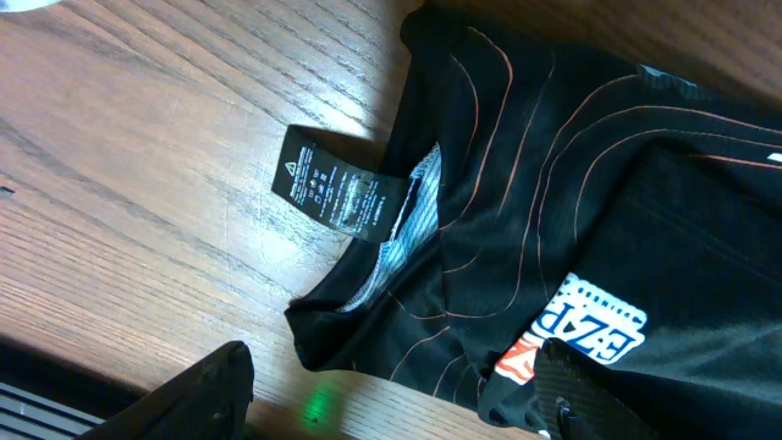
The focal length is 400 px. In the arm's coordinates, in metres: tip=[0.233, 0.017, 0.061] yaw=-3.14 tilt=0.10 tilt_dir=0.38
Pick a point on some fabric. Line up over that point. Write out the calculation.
Fabric: pixel (604, 159)
Spot straight below the gripper: (408, 221)
Offset right in the image: about 0.065 m
Offset up in the image: about 0.032 m
Image right, in the arm's axes = (cos(yaw), sin(yaw)) = (cos(-3.14), sin(-3.14)) = (-1.000, -0.002)
Image up, in the arm's axes = (-sin(yaw), cos(yaw)) = (0.002, -1.000)
Move = offset right * image right + offset up * image up = 0.065 * (-1.000, -0.002) + 0.032 * (0.002, -1.000) = (-0.065, -0.032) m
Target = tip + move = (0.233, 0.017) + (-0.065, -0.032) = (0.168, -0.015) m
Length of the move = sqrt((-0.065)^2 + (-0.032)^2) = 0.072 m
Already lined up (within 0.02 m)? 0.072 >= 0.02, so no
